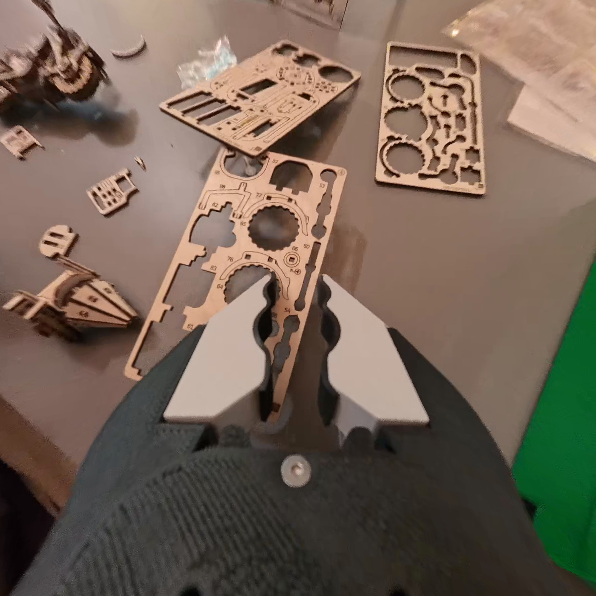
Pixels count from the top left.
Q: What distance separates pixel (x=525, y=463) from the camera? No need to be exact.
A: 6 inches
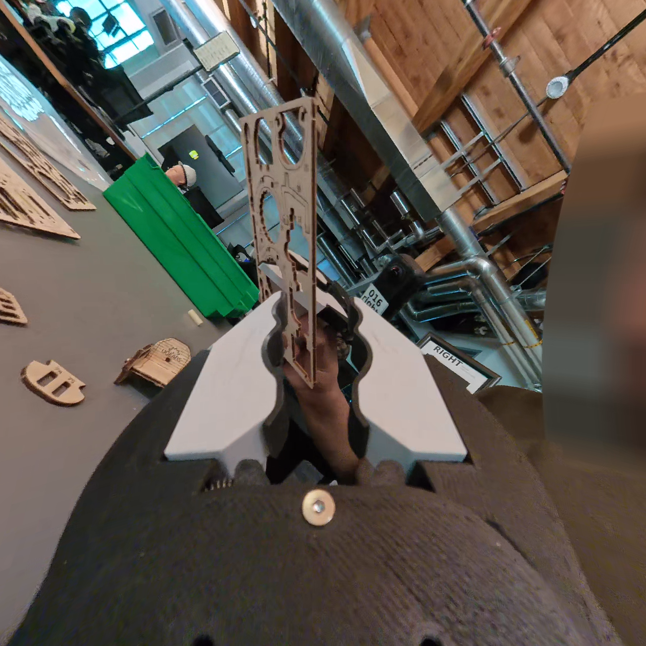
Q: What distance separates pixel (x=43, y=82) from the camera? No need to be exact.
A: 63 inches
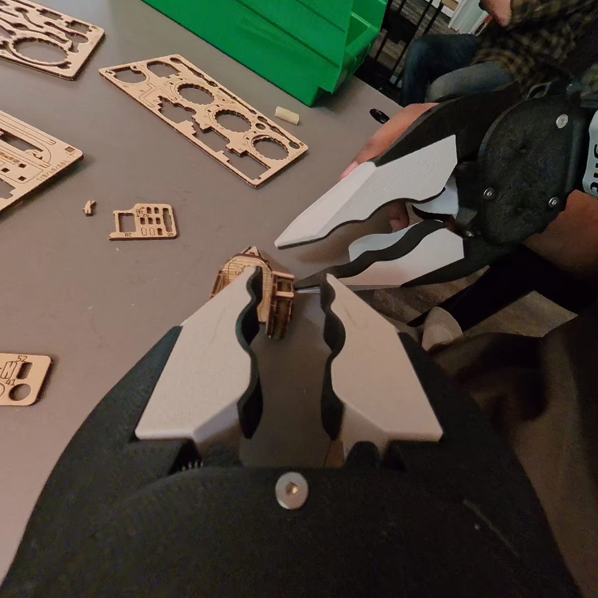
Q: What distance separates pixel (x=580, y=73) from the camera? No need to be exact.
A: 52 inches
